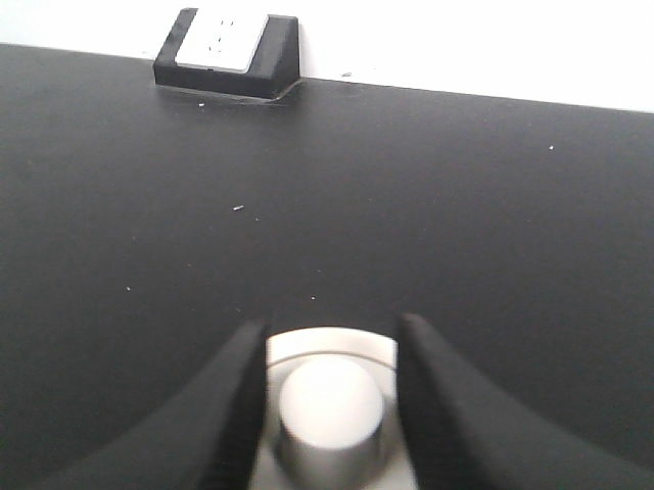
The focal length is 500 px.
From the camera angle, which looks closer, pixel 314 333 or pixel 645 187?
pixel 314 333

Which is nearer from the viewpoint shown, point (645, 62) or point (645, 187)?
point (645, 187)

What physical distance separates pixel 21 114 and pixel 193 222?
29.0 centimetres

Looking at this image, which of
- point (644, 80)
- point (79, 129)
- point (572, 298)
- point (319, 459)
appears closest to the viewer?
point (319, 459)

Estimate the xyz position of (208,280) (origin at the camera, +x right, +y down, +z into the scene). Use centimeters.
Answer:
(-6.9, 3.0, 29.9)

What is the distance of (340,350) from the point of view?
13.1 centimetres

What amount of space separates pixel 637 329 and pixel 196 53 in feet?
1.627

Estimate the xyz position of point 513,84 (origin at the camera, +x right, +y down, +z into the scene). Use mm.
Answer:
(207, -160, 560)

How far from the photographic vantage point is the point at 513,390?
0.769ft

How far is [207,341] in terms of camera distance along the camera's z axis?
0.849 feet

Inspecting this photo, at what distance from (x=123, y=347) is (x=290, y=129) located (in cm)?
28.9

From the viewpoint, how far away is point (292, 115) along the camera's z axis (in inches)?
20.40

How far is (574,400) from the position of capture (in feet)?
0.753

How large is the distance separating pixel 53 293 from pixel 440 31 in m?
0.460

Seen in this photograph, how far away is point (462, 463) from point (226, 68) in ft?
1.770

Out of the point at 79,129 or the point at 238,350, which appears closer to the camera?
the point at 238,350

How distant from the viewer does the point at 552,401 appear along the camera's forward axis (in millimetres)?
229

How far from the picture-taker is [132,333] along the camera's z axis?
0.263 m

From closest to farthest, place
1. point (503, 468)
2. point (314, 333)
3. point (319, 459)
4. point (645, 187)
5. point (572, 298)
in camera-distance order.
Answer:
point (503, 468)
point (319, 459)
point (314, 333)
point (572, 298)
point (645, 187)

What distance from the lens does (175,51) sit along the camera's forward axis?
576 mm

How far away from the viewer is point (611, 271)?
0.311 metres

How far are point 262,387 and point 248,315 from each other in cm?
17.0

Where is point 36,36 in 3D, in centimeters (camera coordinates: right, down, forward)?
(-40.6, -27.2, 71.4)
